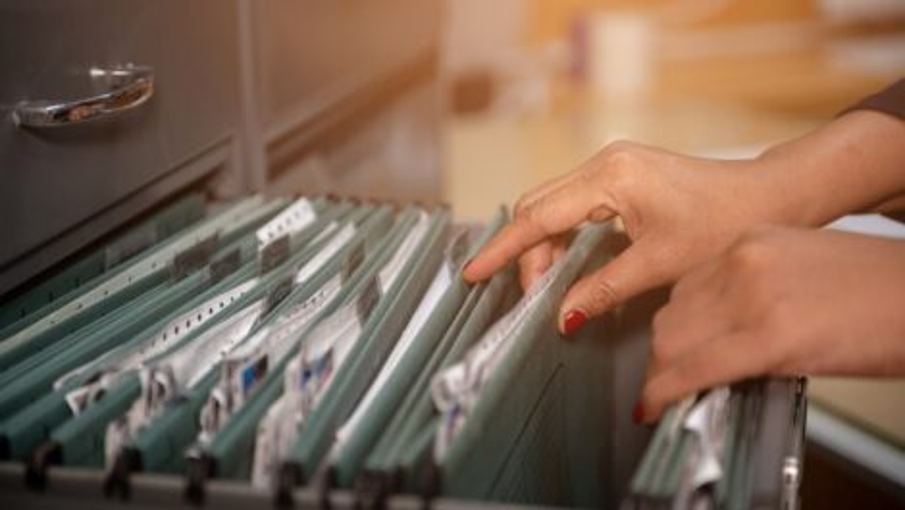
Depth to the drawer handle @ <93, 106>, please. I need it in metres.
1.077 m, roughly.
